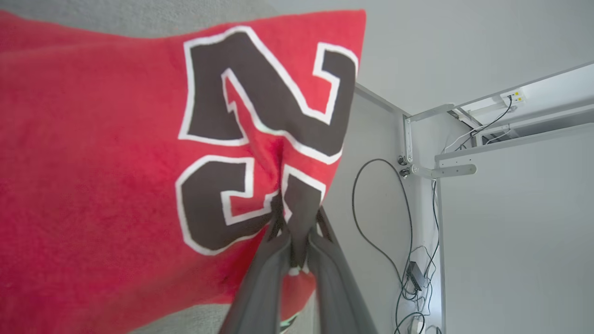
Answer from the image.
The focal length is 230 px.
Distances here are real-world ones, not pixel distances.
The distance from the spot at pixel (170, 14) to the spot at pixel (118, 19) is two inches.
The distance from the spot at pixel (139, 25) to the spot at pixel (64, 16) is two inches.
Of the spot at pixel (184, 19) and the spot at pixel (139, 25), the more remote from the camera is the spot at pixel (184, 19).
